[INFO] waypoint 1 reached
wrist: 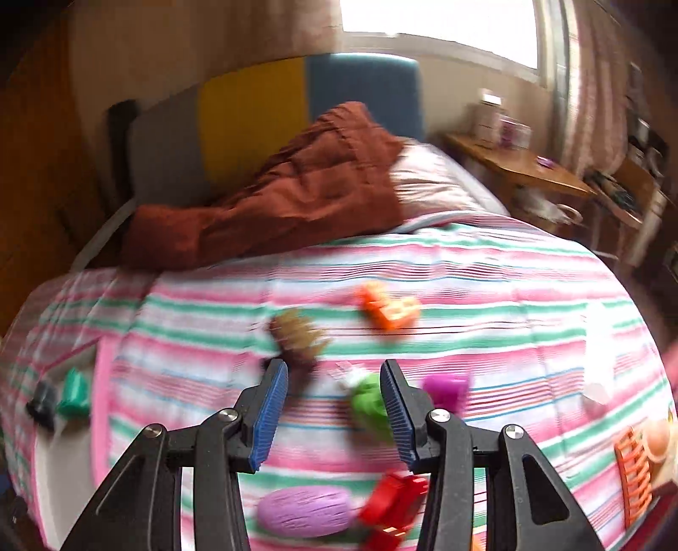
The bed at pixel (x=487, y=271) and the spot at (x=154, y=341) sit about 448 millimeters from each other.
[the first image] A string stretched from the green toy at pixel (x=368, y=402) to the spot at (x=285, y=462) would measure 87 millimeters.
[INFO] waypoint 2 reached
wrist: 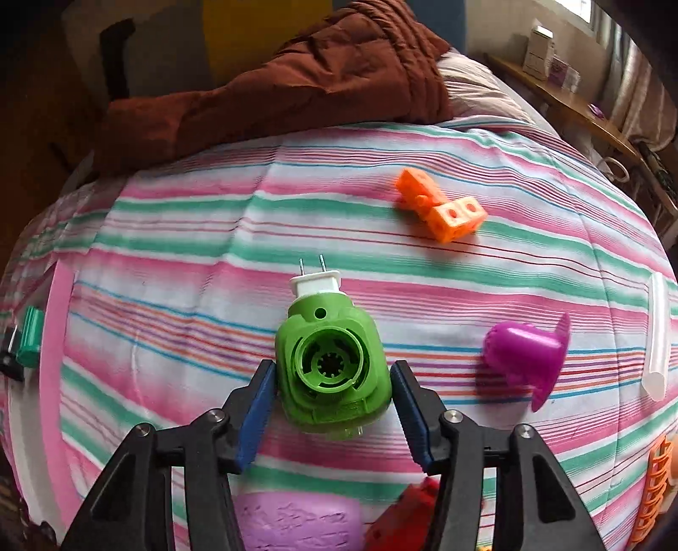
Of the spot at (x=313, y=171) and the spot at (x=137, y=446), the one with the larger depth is the spot at (x=313, y=171).
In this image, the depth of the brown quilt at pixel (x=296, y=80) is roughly 195 millimeters.
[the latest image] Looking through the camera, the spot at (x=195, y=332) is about 147 millimeters away.
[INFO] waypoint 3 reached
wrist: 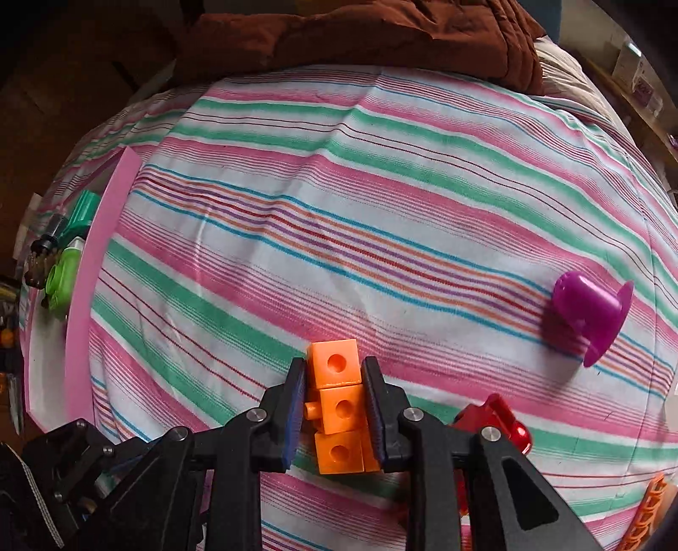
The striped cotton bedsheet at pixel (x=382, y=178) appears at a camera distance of 150 millimeters.
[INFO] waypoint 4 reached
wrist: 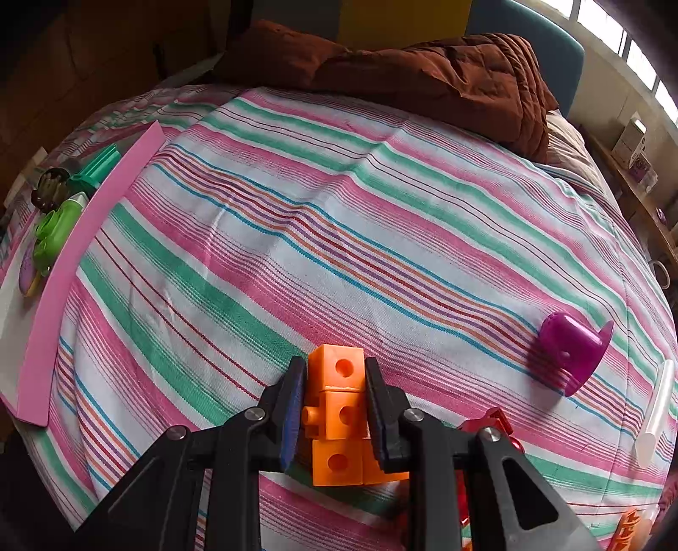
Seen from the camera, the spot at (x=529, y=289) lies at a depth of 147 millimeters.
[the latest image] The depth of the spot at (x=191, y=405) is 105 millimeters.
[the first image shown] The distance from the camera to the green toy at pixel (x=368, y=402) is 187 millimeters.
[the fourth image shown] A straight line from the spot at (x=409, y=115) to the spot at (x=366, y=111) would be 50 millimeters long.
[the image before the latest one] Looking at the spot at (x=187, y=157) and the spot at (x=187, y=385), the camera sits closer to the spot at (x=187, y=385).
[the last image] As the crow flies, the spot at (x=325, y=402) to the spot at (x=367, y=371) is 23 millimeters.
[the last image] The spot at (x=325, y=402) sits 99 millimeters from the camera.
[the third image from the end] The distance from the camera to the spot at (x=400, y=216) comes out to 177 millimeters.
